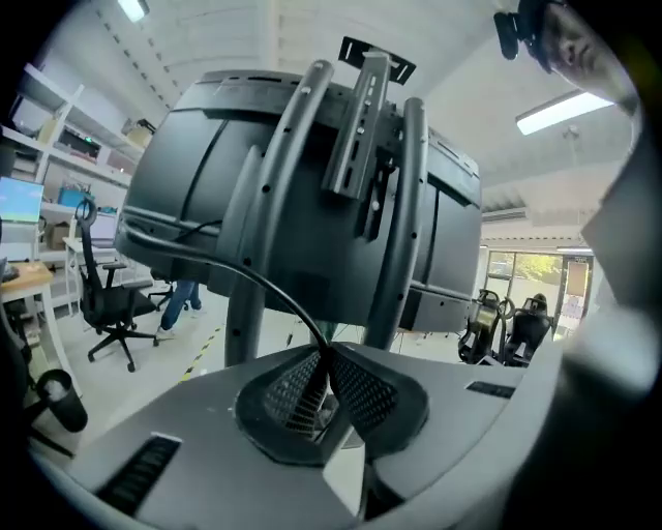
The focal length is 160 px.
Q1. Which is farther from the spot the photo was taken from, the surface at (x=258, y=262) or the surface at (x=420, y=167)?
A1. The surface at (x=420, y=167).

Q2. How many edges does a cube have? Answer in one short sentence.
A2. A cube has twelve edges.

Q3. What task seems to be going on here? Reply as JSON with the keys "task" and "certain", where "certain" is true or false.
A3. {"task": "handling a cable behind a large screen on a stand", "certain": false}

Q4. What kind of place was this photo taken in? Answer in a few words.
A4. An indoor office or workshop

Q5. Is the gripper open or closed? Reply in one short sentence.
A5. The gripper looks closed, or nearly so, with its tips together at the dark cable.

